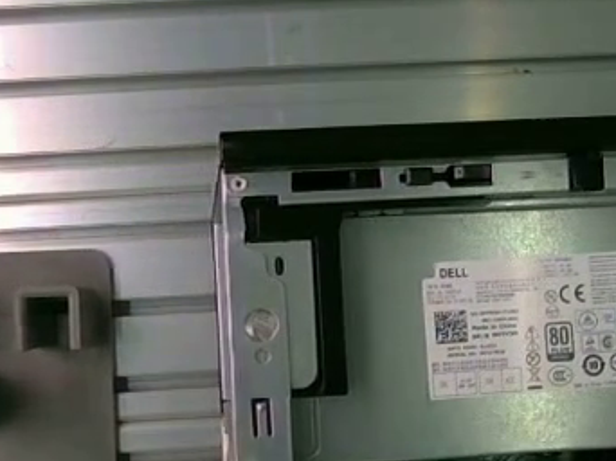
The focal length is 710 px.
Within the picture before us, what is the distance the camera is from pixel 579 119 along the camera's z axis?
0.741 feet

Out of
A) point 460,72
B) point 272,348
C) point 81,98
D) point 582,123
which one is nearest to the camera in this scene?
point 272,348

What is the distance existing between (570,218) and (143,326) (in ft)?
0.719

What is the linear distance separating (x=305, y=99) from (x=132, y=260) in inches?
4.96

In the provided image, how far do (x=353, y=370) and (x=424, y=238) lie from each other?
0.046 metres

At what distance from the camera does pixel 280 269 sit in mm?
207

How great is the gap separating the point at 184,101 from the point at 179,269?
0.089 metres

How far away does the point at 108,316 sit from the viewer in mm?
359

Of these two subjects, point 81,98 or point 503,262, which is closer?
point 503,262

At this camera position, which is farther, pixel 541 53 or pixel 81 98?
pixel 541 53

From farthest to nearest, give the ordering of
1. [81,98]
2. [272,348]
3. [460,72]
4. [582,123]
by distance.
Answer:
[460,72], [81,98], [582,123], [272,348]

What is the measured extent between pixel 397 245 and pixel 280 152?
4.8 cm

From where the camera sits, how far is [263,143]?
209mm

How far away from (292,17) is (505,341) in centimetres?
23.3

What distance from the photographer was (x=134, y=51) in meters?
0.378

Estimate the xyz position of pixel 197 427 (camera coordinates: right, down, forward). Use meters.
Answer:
(-0.058, 0.103, 0.364)

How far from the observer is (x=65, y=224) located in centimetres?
36.4

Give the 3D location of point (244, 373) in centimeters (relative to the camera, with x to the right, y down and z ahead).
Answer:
(-1.8, 4.1, 20.2)

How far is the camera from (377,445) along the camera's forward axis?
219mm

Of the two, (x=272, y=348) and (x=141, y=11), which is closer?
(x=272, y=348)

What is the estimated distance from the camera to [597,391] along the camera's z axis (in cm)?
23.1

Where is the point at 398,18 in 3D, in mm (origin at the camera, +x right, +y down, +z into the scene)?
(48, -114, 402)

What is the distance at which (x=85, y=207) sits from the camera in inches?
14.42
